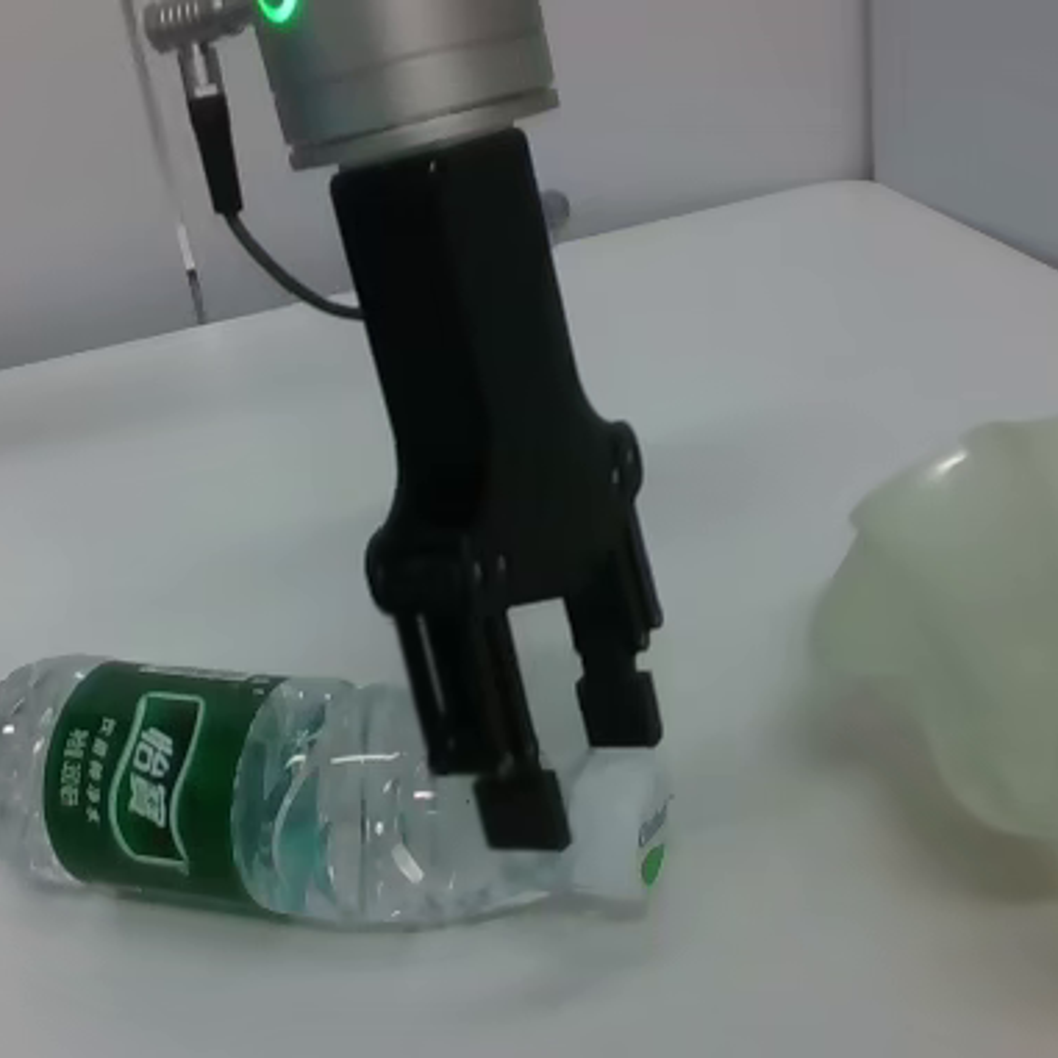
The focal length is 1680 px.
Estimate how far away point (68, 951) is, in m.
0.433
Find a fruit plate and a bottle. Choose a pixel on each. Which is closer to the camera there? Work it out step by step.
Fruit plate: at (1009, 581), depth ≈ 47.4 cm
Bottle: at (201, 790), depth ≈ 40.4 cm
Compare the depths: 40.4 < 47.4
Closer: bottle
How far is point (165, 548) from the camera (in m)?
0.621
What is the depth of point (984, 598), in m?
0.469
